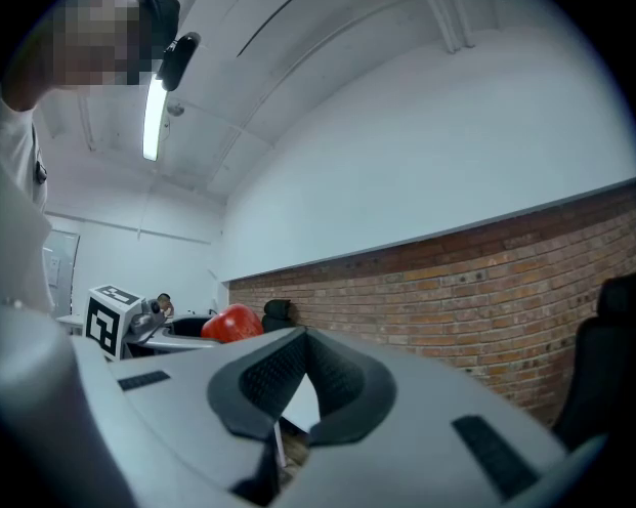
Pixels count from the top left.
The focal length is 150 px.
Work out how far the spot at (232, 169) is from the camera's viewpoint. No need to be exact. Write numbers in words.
One hundred ninety-eight centimetres

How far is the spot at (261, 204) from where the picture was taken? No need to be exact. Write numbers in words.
One hundred sixty-one centimetres

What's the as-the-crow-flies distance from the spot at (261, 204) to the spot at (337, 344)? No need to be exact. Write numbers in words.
One hundred seventy-five centimetres

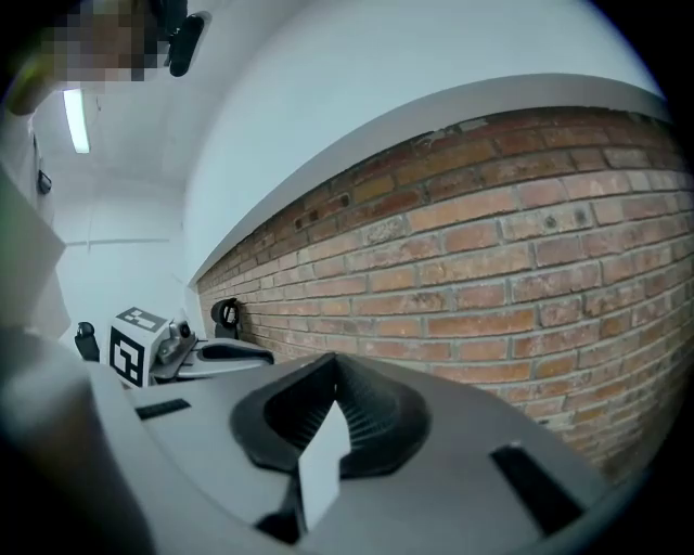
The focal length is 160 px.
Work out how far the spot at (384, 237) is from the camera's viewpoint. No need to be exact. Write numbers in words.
Thirty-seven centimetres

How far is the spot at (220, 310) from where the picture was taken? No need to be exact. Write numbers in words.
Sixty-eight centimetres

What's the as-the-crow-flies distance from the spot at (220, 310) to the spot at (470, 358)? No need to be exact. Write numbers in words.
Ninety-six centimetres

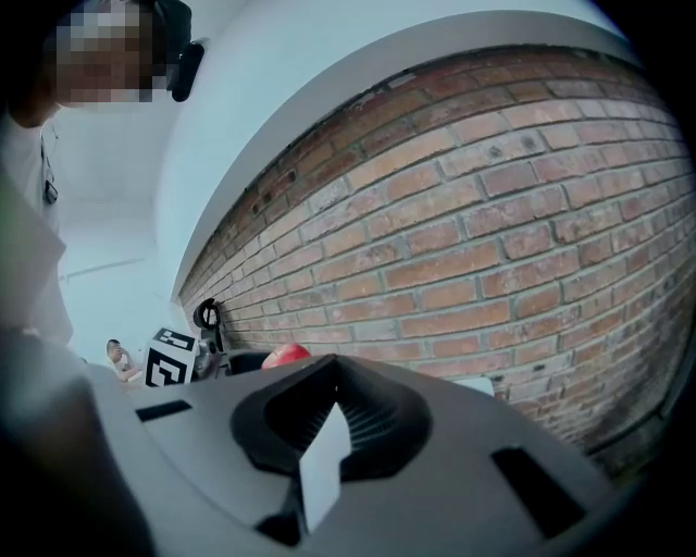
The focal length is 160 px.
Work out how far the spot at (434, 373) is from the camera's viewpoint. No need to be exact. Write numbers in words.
Thirty-three centimetres

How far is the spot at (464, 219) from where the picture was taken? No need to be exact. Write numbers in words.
Twenty-five centimetres

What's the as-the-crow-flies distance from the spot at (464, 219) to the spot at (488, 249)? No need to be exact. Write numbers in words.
Seven centimetres

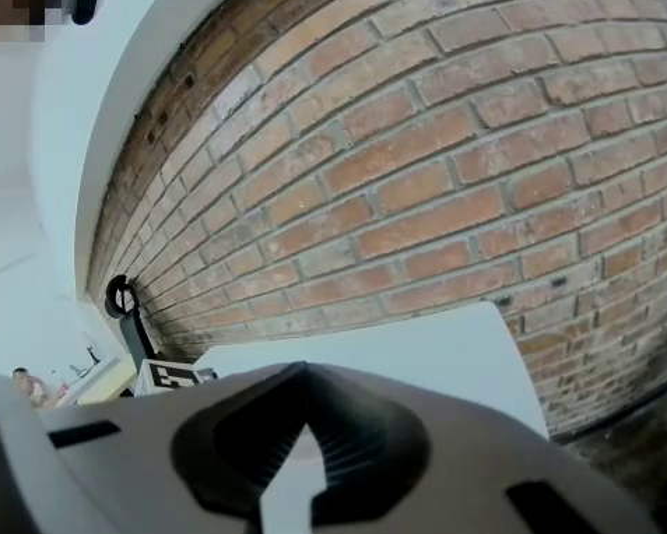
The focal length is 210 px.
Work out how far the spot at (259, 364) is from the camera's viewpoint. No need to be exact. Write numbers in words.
Forty-five centimetres

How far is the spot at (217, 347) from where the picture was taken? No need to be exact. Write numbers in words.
Sixty-two centimetres

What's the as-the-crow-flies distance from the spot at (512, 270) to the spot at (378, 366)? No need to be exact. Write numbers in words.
Twenty-six centimetres

